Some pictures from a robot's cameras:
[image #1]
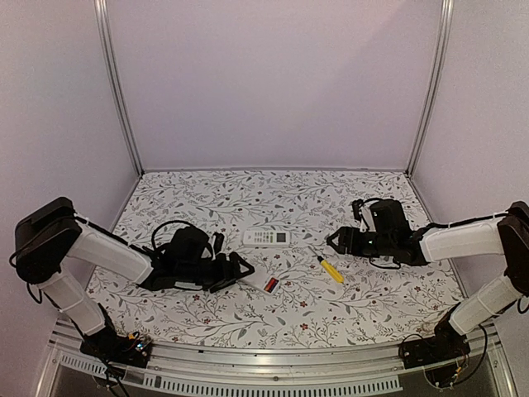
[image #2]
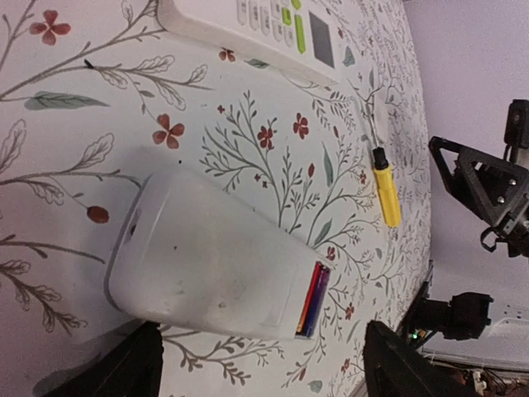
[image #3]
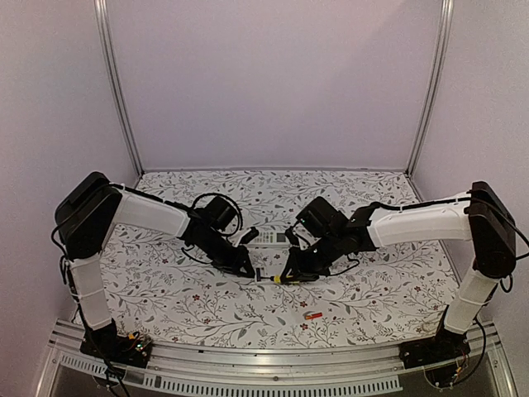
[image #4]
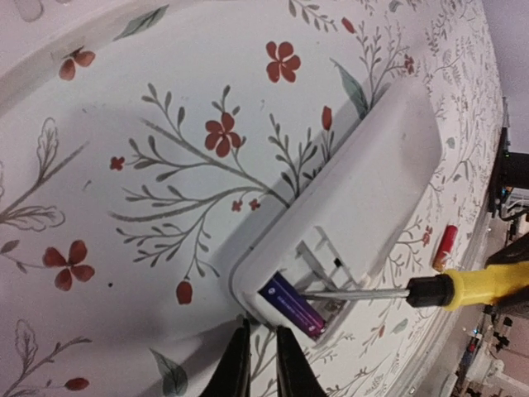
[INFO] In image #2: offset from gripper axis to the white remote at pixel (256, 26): Left: 0.3cm; up: 10.8cm
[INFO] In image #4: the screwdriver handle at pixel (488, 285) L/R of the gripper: Right
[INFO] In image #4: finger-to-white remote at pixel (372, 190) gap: 6.8cm
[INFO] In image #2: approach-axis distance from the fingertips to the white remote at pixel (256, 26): 7.8cm
